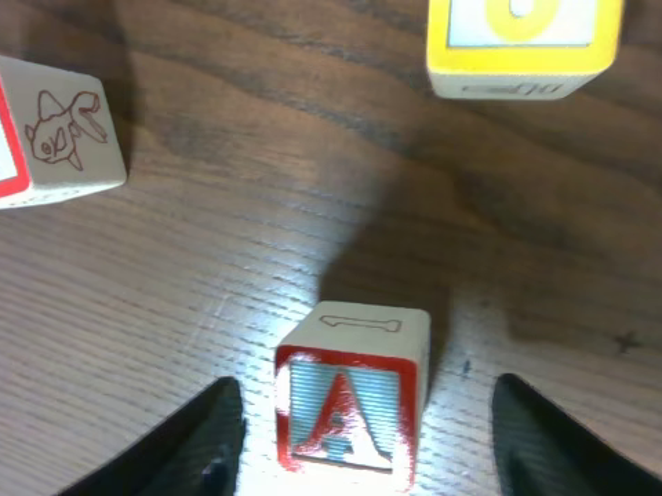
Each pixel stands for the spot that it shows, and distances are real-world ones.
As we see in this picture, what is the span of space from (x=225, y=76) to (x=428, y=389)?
97 millimetres

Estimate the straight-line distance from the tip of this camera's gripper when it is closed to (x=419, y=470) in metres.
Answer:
0.042

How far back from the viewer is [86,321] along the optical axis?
0.466ft

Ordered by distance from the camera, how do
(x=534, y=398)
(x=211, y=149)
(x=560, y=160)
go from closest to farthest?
(x=534, y=398), (x=560, y=160), (x=211, y=149)

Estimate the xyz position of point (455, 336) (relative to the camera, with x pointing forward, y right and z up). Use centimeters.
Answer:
(11.2, 3.2, -2.3)

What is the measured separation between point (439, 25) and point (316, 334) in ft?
0.207

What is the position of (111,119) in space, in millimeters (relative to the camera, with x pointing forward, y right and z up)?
(127, -60, 36)

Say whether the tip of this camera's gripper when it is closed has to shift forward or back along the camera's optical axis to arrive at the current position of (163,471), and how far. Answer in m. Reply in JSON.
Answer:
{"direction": "back", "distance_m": 0.029}

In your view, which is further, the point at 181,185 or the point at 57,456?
the point at 57,456

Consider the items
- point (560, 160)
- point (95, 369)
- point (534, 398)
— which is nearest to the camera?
point (534, 398)

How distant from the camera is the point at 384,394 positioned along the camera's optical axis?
85mm

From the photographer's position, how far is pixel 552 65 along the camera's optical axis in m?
0.069

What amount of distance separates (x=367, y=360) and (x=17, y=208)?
12.1 centimetres

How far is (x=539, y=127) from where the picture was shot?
0.322 ft

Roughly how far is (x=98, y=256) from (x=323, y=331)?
0.079m

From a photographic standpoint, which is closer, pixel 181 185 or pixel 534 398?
pixel 534 398

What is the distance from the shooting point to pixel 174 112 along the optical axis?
121mm

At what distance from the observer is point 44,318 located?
146 mm

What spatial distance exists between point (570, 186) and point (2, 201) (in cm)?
13.0

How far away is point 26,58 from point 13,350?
9.1 cm

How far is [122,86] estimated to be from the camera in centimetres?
12.4

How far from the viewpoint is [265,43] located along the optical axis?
0.112 meters

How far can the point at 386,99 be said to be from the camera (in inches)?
4.18

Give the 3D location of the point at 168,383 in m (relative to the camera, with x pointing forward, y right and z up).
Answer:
(0.138, -0.048, -0.041)

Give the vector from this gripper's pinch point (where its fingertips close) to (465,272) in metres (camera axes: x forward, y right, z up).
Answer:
(0.014, 0.027, 0.028)

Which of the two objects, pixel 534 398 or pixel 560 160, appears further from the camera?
pixel 560 160

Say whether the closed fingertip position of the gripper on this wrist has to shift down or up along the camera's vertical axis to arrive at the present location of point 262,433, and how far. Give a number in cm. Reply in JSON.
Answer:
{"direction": "down", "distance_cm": 2.0}
